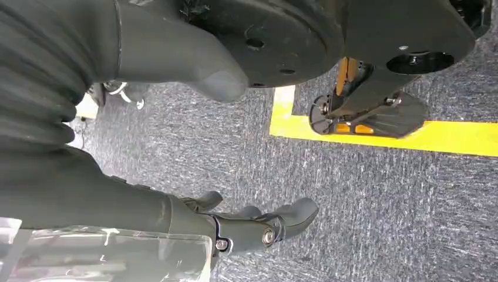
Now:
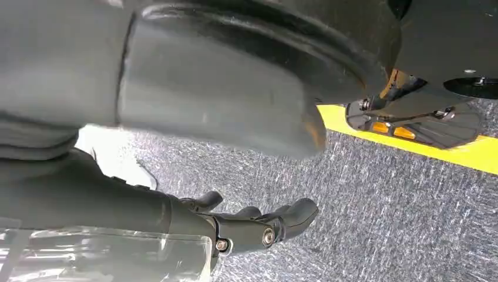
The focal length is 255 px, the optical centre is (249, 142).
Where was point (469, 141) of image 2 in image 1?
[418, 127]
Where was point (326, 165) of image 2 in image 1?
[300, 173]
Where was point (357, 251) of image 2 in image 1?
[345, 250]
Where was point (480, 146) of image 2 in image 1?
[427, 130]
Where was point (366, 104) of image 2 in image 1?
[326, 108]
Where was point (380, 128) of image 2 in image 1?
[343, 129]
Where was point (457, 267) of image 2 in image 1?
[434, 243]
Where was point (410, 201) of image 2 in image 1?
[382, 191]
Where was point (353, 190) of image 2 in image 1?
[330, 191]
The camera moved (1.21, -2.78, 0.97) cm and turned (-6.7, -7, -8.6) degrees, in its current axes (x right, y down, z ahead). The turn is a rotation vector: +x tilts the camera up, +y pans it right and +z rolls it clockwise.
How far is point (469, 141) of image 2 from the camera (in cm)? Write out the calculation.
Same point in image 1: (418, 127)
Lens distortion: small
Without the rotation = (418, 127) rotated by (6.7, 7, 8.6) degrees = (471, 125)
Shift in y = 125 - 141 = -16 px
Pixels from centre = 125 - 142 = -17 px
Depth = (focal length * move down - pixels from centre * move ahead) / shift = (255 * (-2.78) - (-17) * 0.97) / (-16) = (-708.9 - (-16.49)) / (-16) = -692.41 / (-16) = 43.3 cm
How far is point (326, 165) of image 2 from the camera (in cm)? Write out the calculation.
Same point in image 1: (300, 173)
Lens distortion: small
Without the rotation = (300, 173) rotated by (6.7, 7, 8.6) degrees = (330, 153)
Shift in y = 153 - 165 = -12 px
Pixels from centre = 153 - 142 = 11 px
Depth = (focal length * move down - pixels from centre * move ahead) / shift = (255 * (-2.78) - 11 * 0.97) / (-12) = (-708.9 - 10.67) / (-12) = -719.57 / (-12) = 60.0 cm
